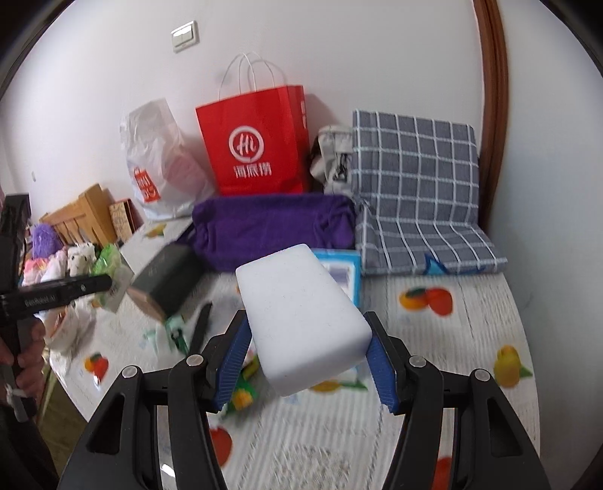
Find the true width of the white sponge block. Tell me briefly.
Edge to edge, the white sponge block spans 1.9 in.
The white sponge block and the red paper bag seen at <254, 133>: which one is nearer to the camera? Answer in a sentence.
Of the white sponge block and the red paper bag seen at <254, 133>, the camera is closer to the white sponge block.
